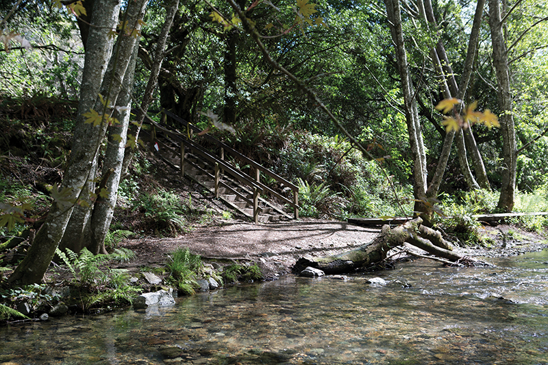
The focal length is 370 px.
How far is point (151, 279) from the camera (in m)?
5.689
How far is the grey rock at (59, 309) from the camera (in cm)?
459.4
